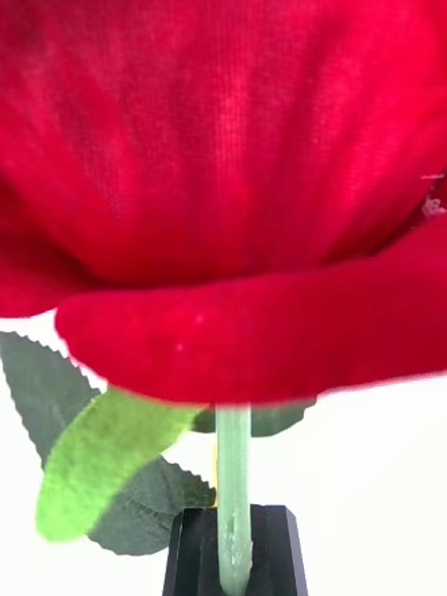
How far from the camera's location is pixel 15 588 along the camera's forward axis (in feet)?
0.615

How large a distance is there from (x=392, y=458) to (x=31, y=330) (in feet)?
0.345

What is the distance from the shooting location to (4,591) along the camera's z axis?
0.621ft

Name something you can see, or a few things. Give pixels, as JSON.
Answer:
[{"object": "big bloom", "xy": [231, 93]}]

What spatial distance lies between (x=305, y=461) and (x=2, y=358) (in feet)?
0.304

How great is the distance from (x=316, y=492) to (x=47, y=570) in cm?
9.7

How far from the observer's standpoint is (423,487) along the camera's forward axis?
0.142m

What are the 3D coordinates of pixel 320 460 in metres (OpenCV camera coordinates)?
(0.026, 0.043, 0.146)

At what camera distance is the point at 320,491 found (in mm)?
149

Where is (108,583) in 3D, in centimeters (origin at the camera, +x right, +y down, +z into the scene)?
(-3.7, 9.1, 17.6)

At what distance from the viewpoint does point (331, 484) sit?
5.81 inches

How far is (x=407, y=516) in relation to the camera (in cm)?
14.6

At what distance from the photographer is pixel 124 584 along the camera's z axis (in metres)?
0.174

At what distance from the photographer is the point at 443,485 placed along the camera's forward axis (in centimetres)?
14.1
